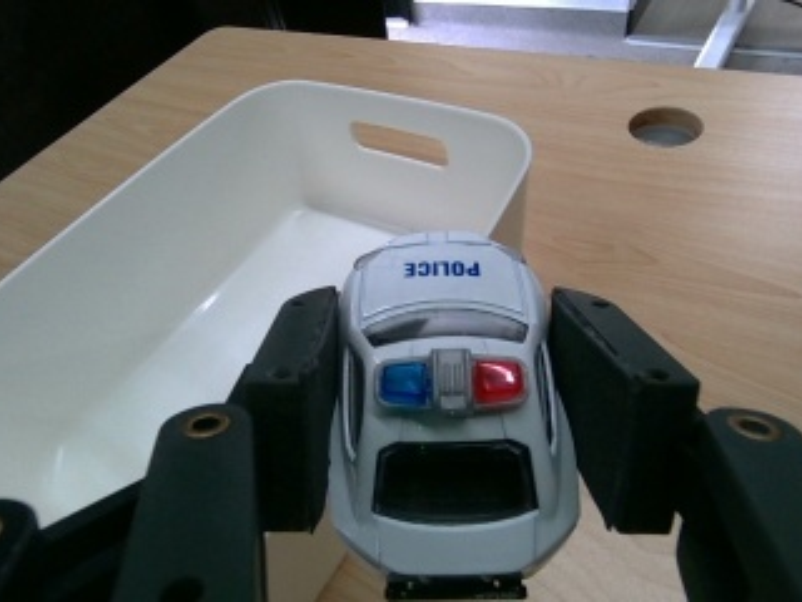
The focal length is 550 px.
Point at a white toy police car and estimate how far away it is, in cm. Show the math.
Pixel: (452, 470)
Edge pixels: (342, 403), (560, 403)
Span in pixels = 560 - 342 = 218 px
True span ≈ 3.6 cm
Distance = focal length · true span / span in pixels = 550 · 3.6 / 218 = 9.1 cm
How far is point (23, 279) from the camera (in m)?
0.267
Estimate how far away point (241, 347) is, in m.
0.331
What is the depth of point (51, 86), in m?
1.145
